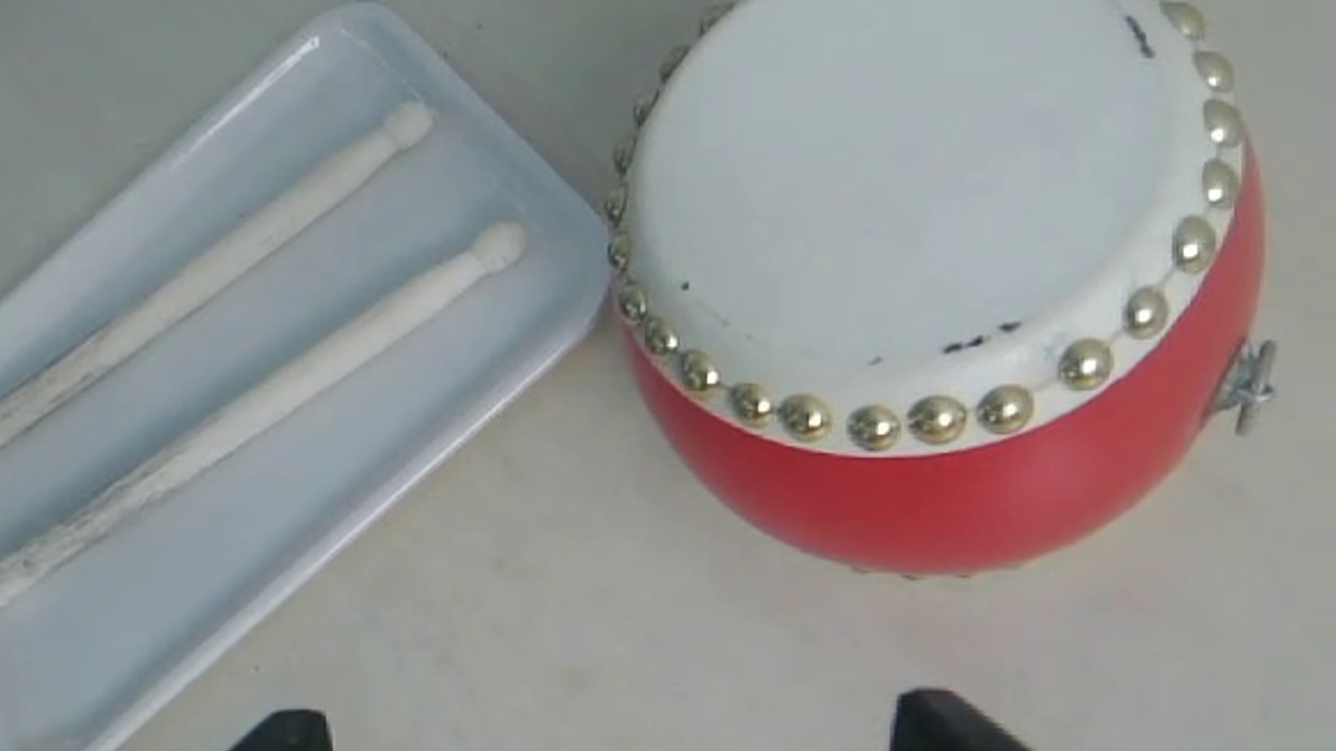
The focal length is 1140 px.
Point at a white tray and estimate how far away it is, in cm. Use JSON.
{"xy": [70, 668], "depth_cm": 38.3}
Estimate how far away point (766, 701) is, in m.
0.30
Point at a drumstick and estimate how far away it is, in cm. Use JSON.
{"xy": [403, 130], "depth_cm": 40.4}
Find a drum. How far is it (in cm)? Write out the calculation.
Pixel: (937, 206)
Edges: (616, 284), (1264, 241)
Size in pixels = √((1264 - 616)² + (284 - 241)²) = 649 px
True size ≈ 12.5 cm
Depth = focal length · true size / size in pixels = 1140 · 12.5 / 649 = 22.0 cm
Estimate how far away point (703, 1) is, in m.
0.38
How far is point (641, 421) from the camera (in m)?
0.34
